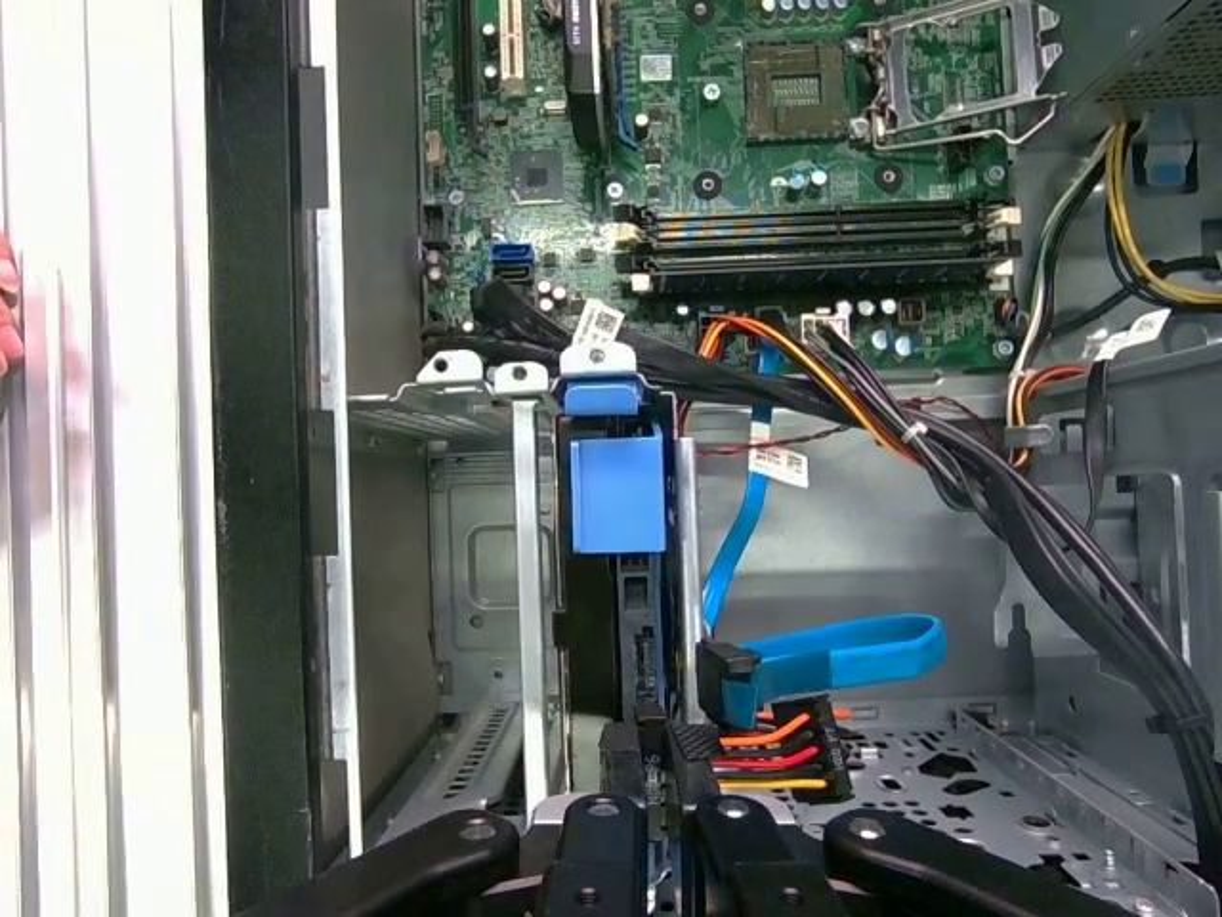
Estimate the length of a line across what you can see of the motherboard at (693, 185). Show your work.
Real size ≈ 24.5 cm
Opposite edges: (424, 185), (1009, 185)
Size in the image = 1009 - 424 = 585 px
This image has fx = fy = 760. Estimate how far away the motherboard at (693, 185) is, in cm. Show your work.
Distance from the camera = focal length * real size / size in the image = 760 * 24.5 / 585 = 31.8 cm
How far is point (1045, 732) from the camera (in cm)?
30.5
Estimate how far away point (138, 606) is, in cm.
34.1
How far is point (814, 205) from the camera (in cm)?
31.5
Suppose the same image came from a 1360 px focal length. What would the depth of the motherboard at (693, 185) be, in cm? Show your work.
Distance from the camera = focal length * real size / size in the image = 1360 * 24.5 / 585 = 57.0 cm
